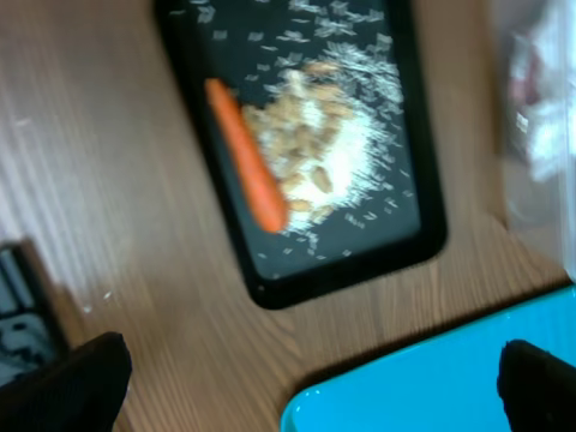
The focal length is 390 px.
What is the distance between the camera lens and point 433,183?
355 mm

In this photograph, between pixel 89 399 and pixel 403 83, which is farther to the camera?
pixel 403 83

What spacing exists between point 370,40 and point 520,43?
0.427 feet

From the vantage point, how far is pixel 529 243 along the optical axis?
1.194 feet

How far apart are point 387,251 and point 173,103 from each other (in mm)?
236

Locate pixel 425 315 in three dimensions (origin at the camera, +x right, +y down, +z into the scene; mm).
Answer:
(149, 107, 411)

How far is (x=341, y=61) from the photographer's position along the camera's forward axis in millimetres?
323

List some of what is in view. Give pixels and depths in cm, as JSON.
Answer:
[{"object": "teal tray", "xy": [435, 384], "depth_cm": 43.6}, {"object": "black tray", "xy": [423, 180], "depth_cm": 35.9}]

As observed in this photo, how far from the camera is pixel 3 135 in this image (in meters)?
0.319

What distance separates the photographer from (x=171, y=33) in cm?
30.5

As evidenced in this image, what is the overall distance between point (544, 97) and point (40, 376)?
375mm

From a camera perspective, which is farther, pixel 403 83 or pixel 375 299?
pixel 375 299

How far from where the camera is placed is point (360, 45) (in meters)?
0.322

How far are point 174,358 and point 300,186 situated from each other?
213 millimetres

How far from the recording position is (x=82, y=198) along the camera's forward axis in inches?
13.36

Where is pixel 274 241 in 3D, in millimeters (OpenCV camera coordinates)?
(-12, 24, 366)

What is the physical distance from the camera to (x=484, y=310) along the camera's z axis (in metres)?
0.418

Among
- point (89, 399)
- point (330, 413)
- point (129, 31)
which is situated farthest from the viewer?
point (330, 413)
